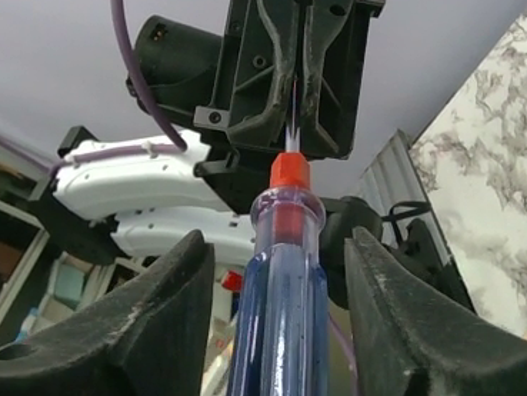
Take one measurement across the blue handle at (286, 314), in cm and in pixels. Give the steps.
Actual size ≈ 2.1 cm
Opposite edges: (237, 314), (329, 314)
Size in the image = 329 - 237 = 92 px
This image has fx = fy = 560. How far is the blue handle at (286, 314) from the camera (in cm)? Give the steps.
Distance from the camera = focal length * actual size / size in the image = 560 * 2.1 / 92 = 12.8 cm
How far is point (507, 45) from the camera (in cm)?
65.7
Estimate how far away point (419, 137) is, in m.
0.774
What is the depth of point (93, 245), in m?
0.558
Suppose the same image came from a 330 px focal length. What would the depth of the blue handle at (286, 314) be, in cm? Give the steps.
Distance from the camera = focal length * actual size / size in the image = 330 * 2.1 / 92 = 7.5 cm
